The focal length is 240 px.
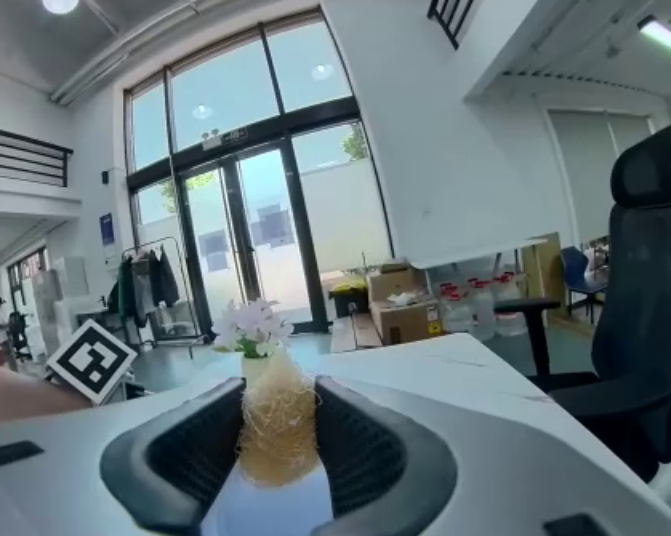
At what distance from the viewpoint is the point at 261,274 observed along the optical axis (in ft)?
9.289

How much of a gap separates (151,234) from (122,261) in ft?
2.016

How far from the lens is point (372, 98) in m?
2.353

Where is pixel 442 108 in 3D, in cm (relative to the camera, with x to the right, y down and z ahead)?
(124.6, -170.8, 232.6)

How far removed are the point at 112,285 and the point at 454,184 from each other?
457.1 centimetres

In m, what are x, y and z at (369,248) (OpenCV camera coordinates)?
(0.384, -0.216, 2.771)

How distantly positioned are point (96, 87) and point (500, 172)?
20.179ft

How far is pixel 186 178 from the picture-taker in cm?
272.8

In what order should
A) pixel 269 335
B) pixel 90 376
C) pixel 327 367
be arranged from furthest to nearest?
1. pixel 327 367
2. pixel 269 335
3. pixel 90 376

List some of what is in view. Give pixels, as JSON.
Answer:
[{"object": "sponge", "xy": [277, 434]}]

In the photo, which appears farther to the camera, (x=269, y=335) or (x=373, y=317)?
(x=373, y=317)

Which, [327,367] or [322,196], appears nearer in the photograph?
[327,367]

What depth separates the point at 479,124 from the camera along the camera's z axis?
7.622ft

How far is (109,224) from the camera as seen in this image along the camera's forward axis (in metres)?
2.479

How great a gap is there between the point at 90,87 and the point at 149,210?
263.7 cm

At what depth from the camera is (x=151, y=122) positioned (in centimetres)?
262.9

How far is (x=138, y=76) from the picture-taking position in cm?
236.0

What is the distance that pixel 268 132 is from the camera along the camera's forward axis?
8.540 feet
